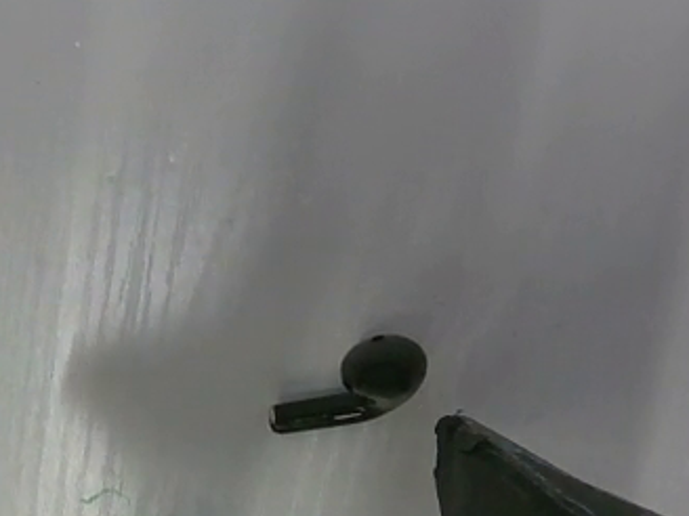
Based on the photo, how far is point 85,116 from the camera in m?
0.159

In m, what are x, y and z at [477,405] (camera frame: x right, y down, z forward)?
(0.025, 0.028, 0.157)

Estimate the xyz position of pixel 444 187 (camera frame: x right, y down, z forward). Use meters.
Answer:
(0.017, -0.012, 0.154)

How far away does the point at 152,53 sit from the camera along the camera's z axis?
15.7 cm

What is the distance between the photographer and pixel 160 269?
0.160 meters

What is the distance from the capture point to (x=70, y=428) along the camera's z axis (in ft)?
0.540

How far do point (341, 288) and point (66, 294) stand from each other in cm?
5.6

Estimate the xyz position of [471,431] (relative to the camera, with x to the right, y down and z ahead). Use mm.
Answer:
(20, 28, 136)

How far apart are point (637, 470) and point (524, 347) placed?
1.21 inches

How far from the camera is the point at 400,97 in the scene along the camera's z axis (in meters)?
0.154

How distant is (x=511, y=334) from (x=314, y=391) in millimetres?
38

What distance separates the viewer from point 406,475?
159 mm

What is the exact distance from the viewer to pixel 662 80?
0.150 metres

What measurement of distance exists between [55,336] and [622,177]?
111 mm

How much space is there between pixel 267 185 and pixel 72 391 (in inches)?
2.33

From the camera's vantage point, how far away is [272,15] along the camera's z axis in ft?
0.506

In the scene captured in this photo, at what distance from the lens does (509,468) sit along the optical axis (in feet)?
0.382

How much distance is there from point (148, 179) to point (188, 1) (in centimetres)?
3.4
